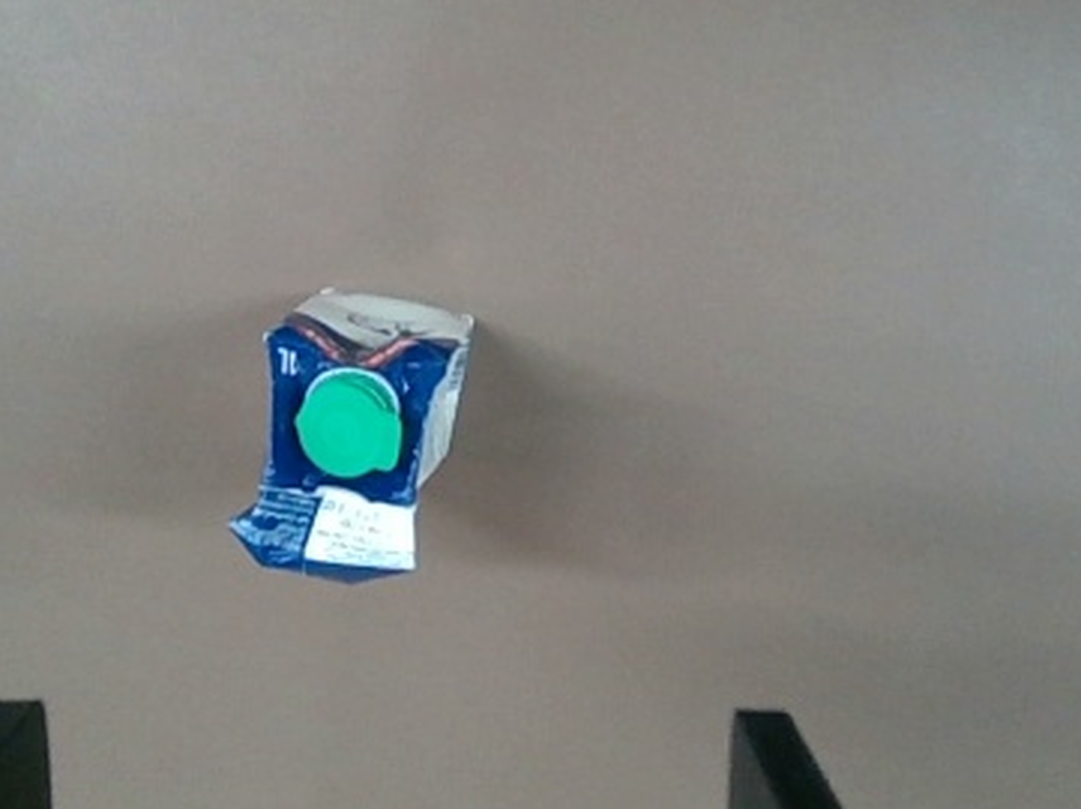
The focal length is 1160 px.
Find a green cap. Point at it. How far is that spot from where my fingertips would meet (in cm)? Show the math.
Where the fingertips would meet: pixel (401, 738), depth ≈ 16.4 cm
Green cap: pixel (345, 417), depth ≈ 36.3 cm
Ahead = object depth − fingertip depth = 36.3 − 16.4 = 19.9 cm
Right of the fingertips ≈ -3.0 cm
Down from the fingertips ≈ -2.8 cm
Total distance = √(ahead² + right² + down²) = √(19.9² + (-3.0)² + (-2.8)²) = 20.3 cm
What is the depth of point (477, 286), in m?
0.558
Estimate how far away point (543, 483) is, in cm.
56.6
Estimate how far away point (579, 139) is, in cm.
55.0
